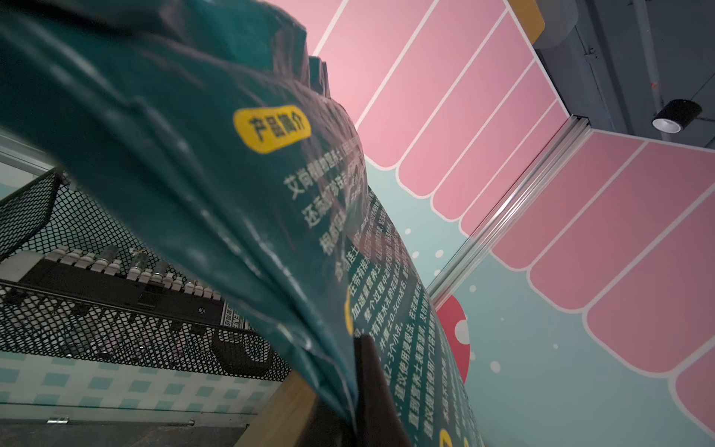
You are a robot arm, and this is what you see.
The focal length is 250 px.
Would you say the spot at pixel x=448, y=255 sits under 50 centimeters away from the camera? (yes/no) No
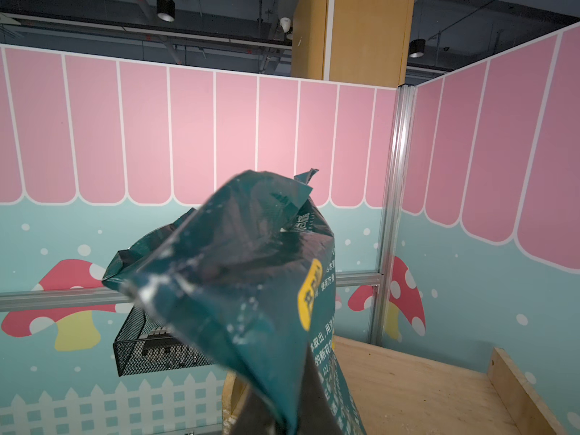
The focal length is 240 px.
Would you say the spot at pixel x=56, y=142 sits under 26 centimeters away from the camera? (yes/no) No
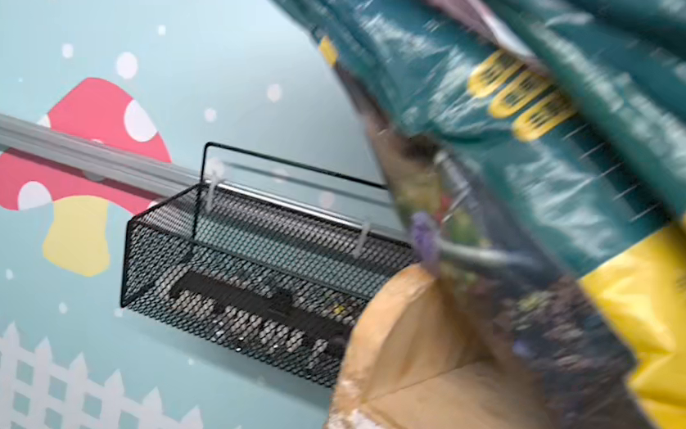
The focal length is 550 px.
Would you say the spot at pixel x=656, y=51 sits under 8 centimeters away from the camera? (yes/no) No
